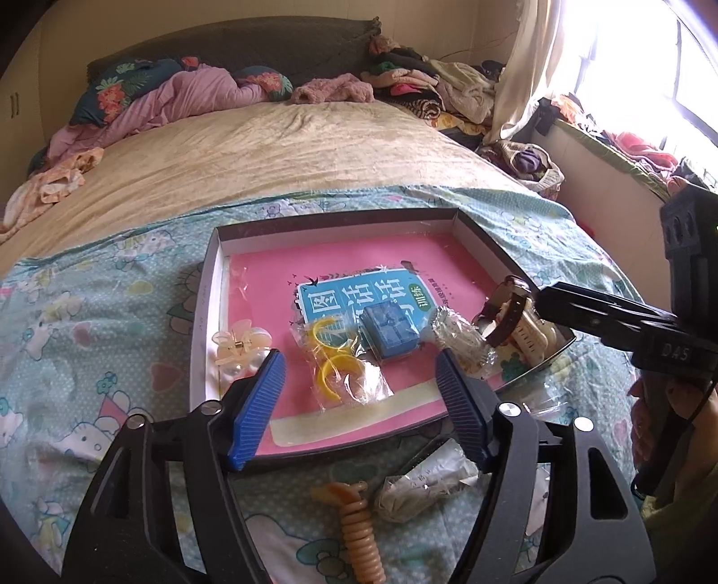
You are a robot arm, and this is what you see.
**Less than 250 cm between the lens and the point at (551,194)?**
yes

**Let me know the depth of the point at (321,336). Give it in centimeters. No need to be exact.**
20 cm

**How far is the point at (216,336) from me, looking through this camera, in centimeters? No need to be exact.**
17 cm

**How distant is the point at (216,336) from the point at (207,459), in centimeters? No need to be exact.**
14 cm

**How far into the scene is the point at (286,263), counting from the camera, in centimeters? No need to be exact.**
28 cm

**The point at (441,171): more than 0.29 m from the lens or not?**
yes

